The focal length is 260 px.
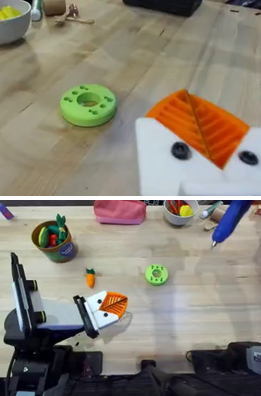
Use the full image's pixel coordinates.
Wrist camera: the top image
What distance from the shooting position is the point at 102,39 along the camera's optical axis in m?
0.632

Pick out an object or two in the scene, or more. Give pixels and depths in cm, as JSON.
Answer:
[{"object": "green disc", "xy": [88, 104], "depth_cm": 43.2}]

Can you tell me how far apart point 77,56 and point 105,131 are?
0.771ft

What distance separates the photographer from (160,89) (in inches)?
18.93

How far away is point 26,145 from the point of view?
361mm

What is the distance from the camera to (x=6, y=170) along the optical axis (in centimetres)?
32.8

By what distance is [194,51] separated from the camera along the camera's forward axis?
605 millimetres

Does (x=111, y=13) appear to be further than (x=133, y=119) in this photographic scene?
Yes

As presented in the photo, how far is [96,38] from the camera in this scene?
2.078ft

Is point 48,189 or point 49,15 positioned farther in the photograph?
point 49,15

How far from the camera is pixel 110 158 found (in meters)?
0.353

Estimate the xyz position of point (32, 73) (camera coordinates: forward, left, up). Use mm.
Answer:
(501, 191, 48)

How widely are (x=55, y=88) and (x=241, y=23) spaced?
0.579 m

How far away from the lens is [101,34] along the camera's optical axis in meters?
0.653

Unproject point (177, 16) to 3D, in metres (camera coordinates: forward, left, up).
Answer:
(0.772, -0.140, 0.242)

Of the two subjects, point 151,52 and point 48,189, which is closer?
point 48,189

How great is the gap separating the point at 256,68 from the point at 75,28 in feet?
1.468

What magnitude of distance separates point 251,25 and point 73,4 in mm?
521
